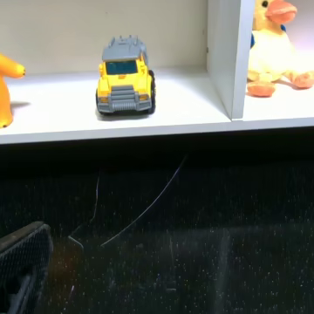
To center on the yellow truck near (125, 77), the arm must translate left.
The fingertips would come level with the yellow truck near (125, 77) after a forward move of 221 millimetres.
